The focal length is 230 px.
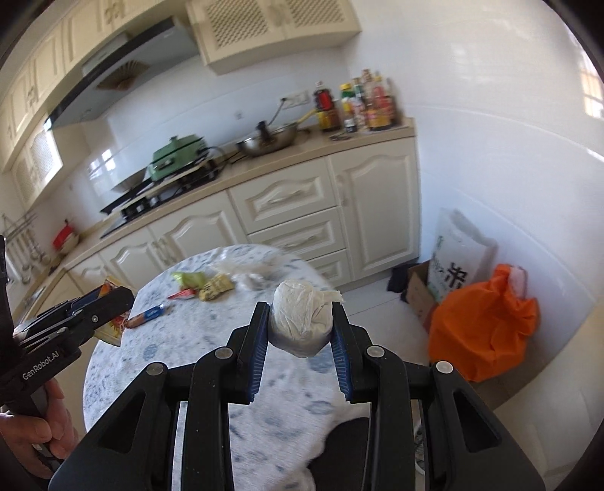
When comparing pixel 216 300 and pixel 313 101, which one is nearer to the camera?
pixel 216 300

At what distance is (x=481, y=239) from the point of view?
0.571 m

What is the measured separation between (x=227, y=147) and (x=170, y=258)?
0.707m

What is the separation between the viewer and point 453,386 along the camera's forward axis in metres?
0.051

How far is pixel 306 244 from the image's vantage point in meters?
1.016

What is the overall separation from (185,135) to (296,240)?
92.2cm

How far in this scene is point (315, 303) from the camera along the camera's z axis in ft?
0.314

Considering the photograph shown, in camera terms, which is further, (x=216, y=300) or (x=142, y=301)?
(x=142, y=301)

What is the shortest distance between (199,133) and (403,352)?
1.546m

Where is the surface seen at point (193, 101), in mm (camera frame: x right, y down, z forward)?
(-592, -844, 1053)

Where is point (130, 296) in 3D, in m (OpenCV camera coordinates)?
(-0.120, 0.035, 0.136)

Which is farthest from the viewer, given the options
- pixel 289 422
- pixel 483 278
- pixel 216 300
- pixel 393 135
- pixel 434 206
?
pixel 434 206

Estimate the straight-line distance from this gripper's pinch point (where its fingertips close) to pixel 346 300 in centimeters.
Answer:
112.3

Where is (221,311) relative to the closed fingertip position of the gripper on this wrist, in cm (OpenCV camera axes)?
(-12.8, 7.0, 24.2)

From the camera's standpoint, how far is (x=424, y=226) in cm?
100.5

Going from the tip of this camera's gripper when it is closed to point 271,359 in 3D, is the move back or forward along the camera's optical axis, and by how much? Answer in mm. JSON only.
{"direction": "forward", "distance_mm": 141}

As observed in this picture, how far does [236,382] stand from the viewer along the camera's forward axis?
0.065 meters

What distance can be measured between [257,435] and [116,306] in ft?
0.626

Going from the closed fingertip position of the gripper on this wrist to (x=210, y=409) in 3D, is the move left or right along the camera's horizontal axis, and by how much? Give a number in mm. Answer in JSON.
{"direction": "left", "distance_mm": 25}

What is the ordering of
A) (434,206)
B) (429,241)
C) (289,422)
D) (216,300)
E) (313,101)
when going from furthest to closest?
(313,101) → (429,241) → (434,206) → (216,300) → (289,422)

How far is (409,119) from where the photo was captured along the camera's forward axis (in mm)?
789

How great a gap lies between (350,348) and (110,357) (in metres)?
0.511

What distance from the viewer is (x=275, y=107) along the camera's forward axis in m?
1.152

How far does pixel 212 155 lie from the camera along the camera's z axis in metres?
1.150

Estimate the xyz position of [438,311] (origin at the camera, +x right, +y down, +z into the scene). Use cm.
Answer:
(42.2, 18.9, 58.2)

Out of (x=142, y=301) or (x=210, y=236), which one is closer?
(x=142, y=301)

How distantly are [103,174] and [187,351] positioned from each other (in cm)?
158.0
